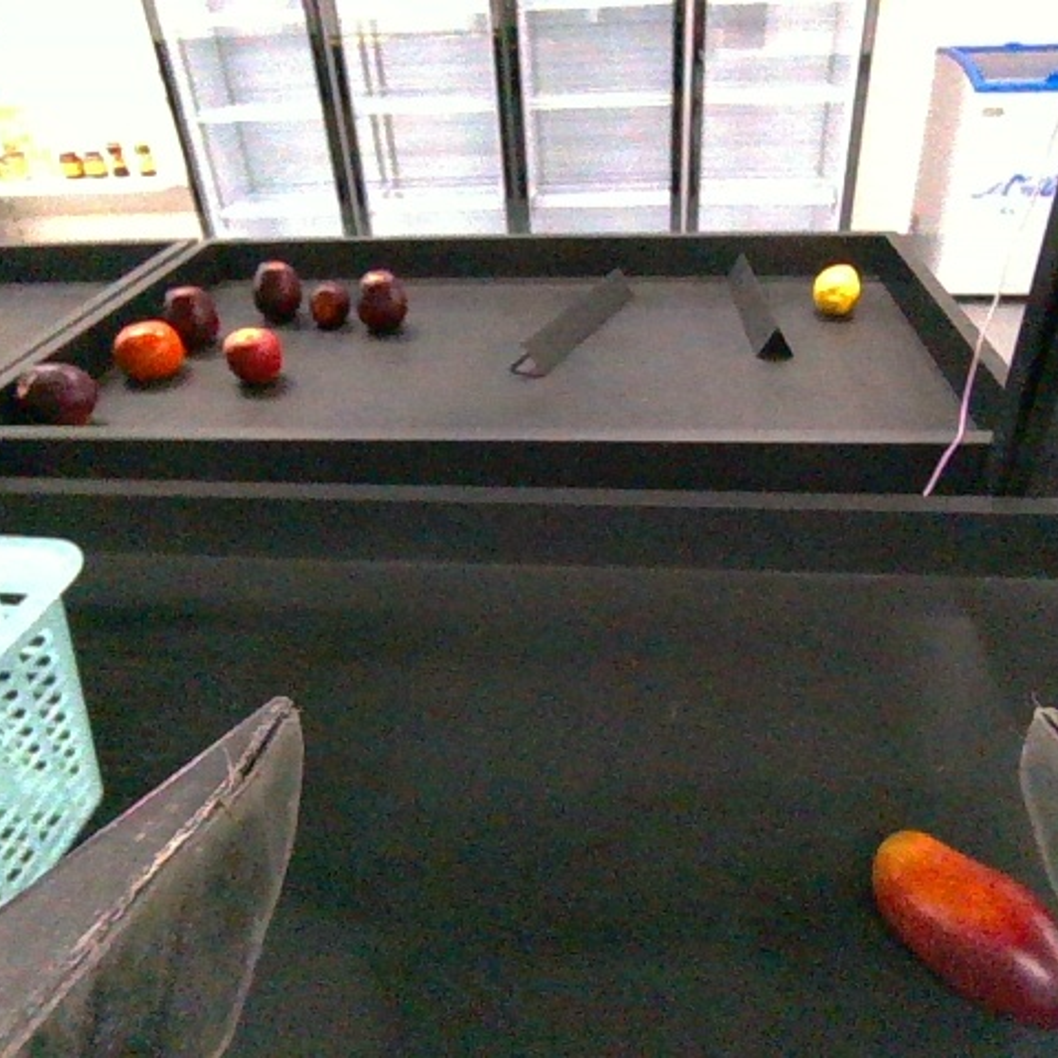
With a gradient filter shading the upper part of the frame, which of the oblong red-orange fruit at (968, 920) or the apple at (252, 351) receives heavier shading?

The apple

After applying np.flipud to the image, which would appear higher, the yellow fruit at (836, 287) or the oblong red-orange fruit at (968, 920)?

The oblong red-orange fruit

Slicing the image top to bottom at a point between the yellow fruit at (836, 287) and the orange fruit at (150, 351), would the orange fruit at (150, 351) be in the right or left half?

Left

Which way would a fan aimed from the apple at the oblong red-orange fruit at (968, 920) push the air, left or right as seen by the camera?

Right

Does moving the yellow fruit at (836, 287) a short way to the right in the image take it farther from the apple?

Yes

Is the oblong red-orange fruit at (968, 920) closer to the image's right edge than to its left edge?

Yes

